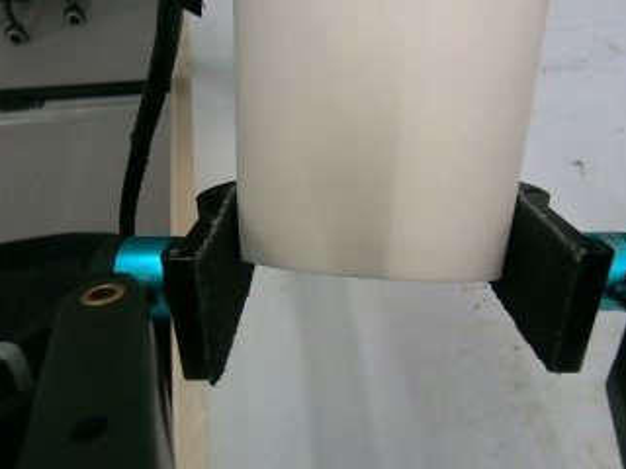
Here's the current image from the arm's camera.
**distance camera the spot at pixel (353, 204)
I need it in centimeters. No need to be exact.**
6 cm.

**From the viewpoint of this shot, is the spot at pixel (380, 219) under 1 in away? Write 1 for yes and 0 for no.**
0

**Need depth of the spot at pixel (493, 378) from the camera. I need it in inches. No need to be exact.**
8 in.

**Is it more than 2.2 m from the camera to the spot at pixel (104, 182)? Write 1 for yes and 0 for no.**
0

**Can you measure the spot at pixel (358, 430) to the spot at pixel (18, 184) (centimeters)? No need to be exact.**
136 cm.

